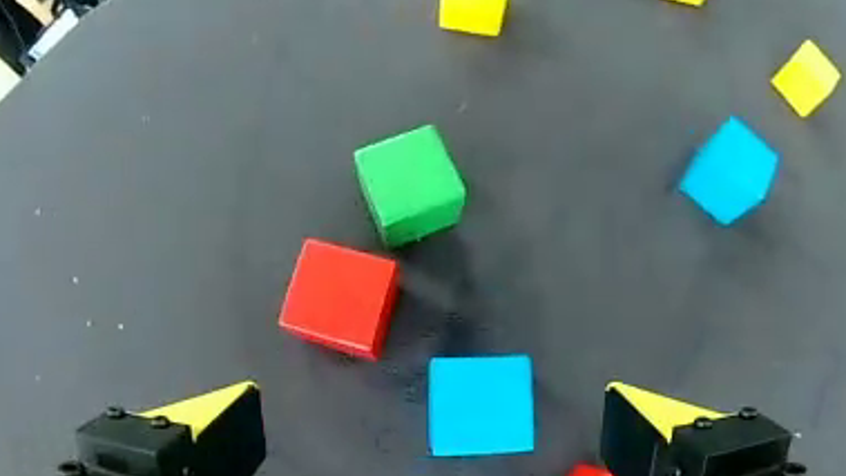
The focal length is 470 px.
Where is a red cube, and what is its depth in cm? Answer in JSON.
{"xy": [342, 291], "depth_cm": 14.2}
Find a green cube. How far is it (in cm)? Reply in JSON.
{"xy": [414, 186], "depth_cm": 15.7}
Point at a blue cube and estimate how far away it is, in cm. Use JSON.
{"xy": [483, 396], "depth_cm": 13.3}
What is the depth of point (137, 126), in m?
0.191
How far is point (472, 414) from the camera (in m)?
0.131
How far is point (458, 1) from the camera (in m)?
0.203
